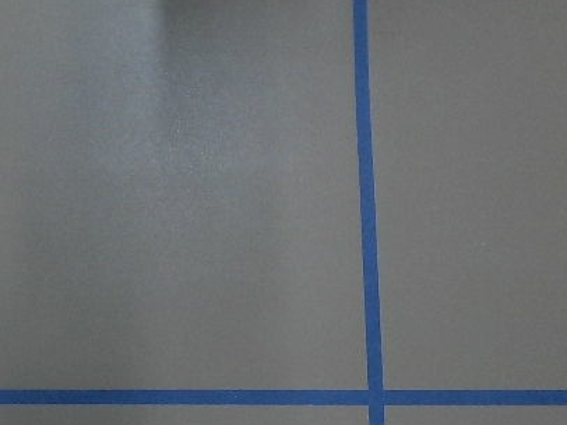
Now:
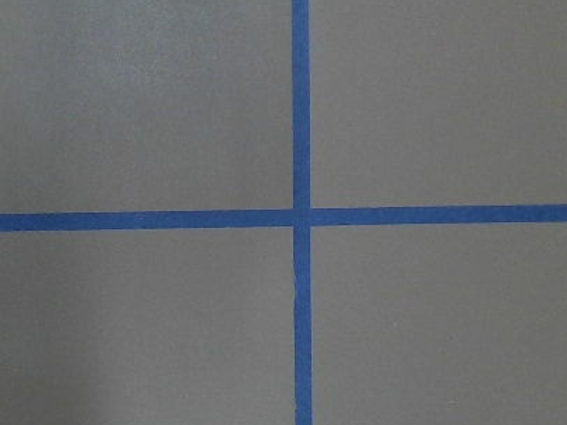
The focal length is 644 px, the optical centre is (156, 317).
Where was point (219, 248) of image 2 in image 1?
[304, 422]
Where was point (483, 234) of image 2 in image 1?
[537, 414]
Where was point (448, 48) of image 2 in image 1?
[494, 256]
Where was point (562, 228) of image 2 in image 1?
out of view
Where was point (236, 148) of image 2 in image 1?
[317, 337]
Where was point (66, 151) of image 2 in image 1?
[171, 337]
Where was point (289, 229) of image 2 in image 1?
[364, 408]
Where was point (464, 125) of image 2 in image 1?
[512, 320]
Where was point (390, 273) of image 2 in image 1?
out of view
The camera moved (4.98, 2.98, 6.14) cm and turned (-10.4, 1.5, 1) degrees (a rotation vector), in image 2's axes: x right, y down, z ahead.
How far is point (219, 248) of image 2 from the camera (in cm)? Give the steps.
Match in image 1: (304, 422)
Lens distortion: small
Without the rotation = (304, 422) rotated by (10.4, -1.5, -1) degrees = (285, 302)
Disparity in x = 285 - 219 = 66 px
Pixels from centre = 285 - 156 = 129 px
Depth = (focal length * move right - pixels from centre * move ahead) / disparity = (644 * 4.98 - 129 * 6.14) / 66 = (3207.12 - 792.06) / 66 = 2415.06 / 66 = 36.6 cm
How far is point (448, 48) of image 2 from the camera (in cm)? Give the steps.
Match in image 1: (494, 256)
Lens distortion: small
Without the rotation = (494, 256) rotated by (10.4, -1.5, -1) degrees = (482, 130)
Disparity in y = 130 - 48 = 82 px
Pixels from centre = 130 - 317 = -187 px
Depth = (focal length * move down - pixels from centre * move ahead) / disparity = (644 * 2.98 - (-187) * 6.14) / 82 = (1919.12 - (-1148.18)) / 82 = 3067.3 / 82 = 37.4 cm
